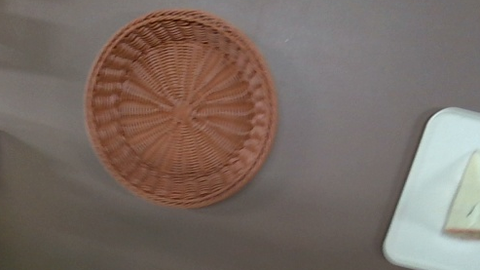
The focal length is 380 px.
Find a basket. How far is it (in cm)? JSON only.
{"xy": [181, 111], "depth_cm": 61.1}
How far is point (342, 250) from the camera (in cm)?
64.7
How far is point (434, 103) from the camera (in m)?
0.581
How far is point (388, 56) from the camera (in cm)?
57.3
